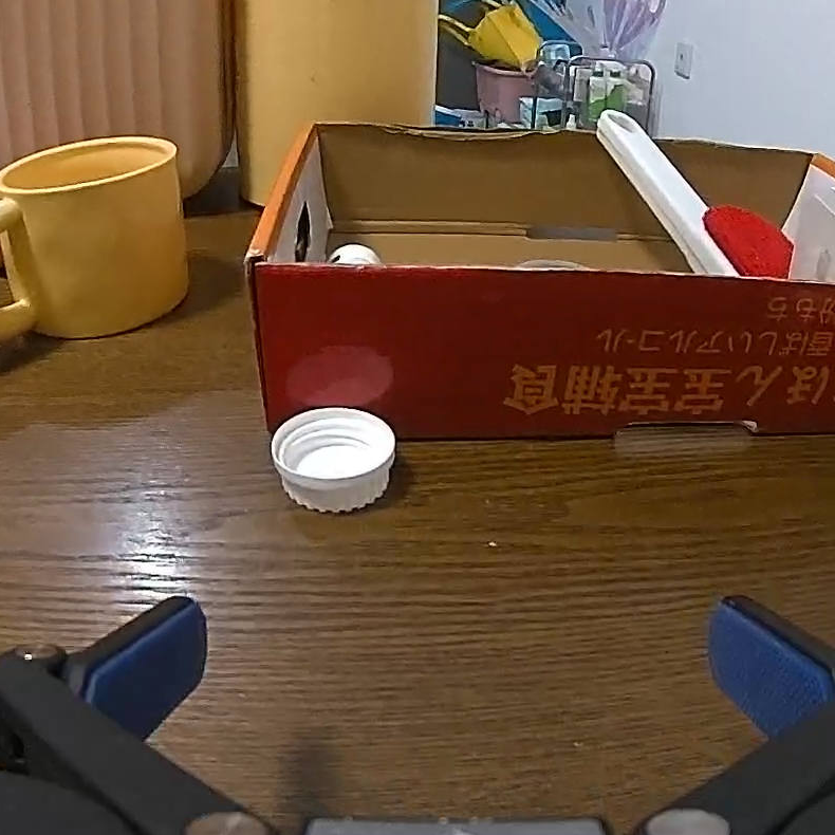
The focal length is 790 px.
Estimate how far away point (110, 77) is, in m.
0.431
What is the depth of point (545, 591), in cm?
23.1
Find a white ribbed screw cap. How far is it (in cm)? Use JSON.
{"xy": [335, 461], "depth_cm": 25.7}
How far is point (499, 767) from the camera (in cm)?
17.8
